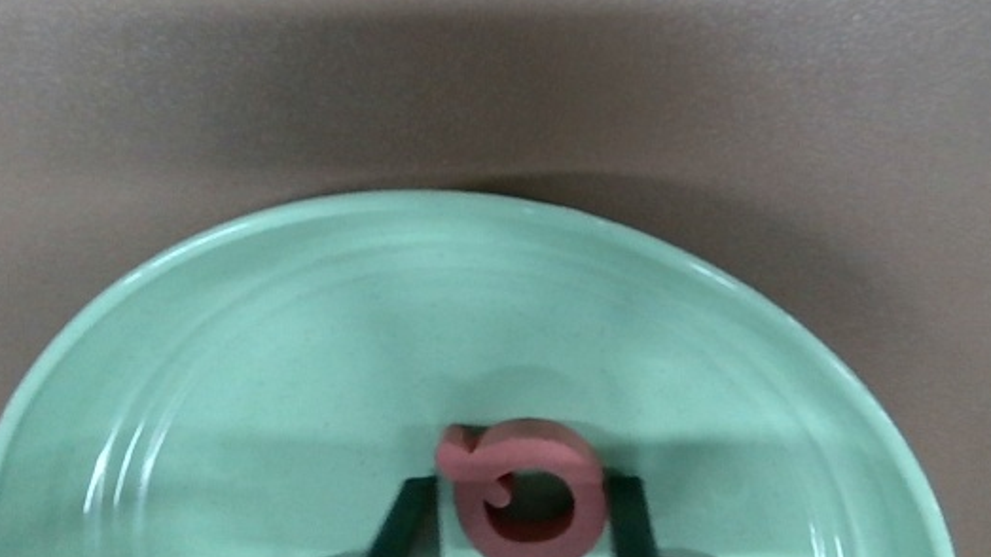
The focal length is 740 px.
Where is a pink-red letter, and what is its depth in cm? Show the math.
Location: (569, 535)
Endpoints: (455, 502), (606, 489)
Size in the image = √((606 - 455)² + (502 - 489)²) = 152 px
Real size ≈ 3.1 cm
Depth = focal length · real size / size in the image = 740 · 3.1 / 152 = 15.1 cm
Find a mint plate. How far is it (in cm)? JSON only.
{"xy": [243, 360], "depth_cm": 15.1}
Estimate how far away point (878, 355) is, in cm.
14.7
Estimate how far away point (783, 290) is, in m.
0.145
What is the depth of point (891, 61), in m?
0.132
